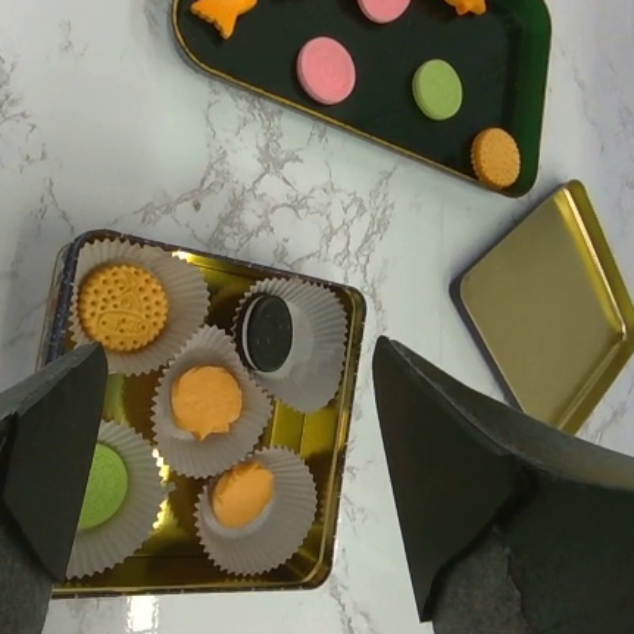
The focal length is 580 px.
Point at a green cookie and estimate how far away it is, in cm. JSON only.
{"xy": [437, 88], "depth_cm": 42.8}
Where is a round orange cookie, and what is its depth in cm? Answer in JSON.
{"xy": [496, 156], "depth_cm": 44.9}
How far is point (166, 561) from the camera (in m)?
0.309
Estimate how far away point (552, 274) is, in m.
0.496
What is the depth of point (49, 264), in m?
0.313
